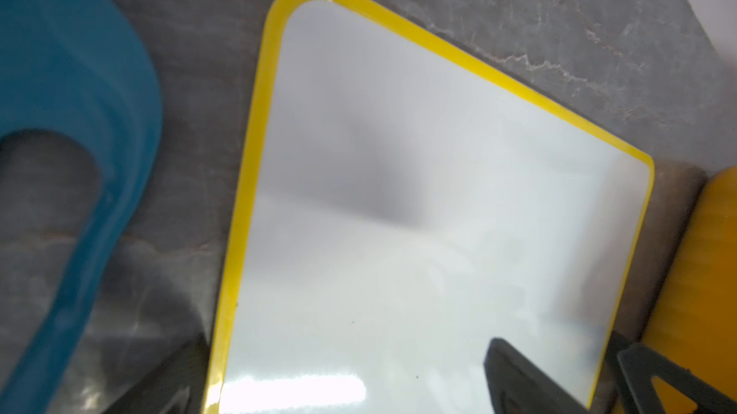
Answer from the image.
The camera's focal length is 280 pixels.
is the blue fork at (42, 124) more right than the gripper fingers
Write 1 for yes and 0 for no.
0
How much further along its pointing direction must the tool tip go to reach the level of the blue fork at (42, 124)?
0.006 m
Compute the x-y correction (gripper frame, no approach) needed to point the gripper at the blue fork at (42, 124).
left by 0.071 m, then up by 0.072 m
